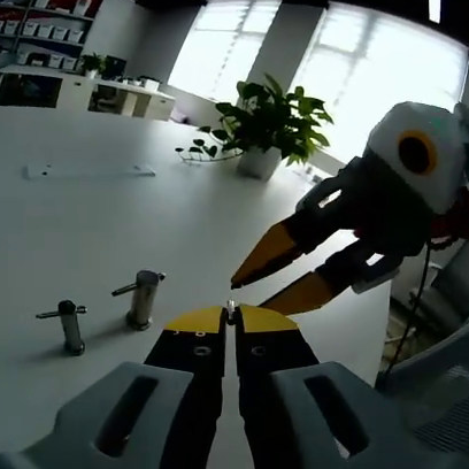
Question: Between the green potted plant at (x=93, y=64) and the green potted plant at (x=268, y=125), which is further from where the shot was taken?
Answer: the green potted plant at (x=93, y=64)

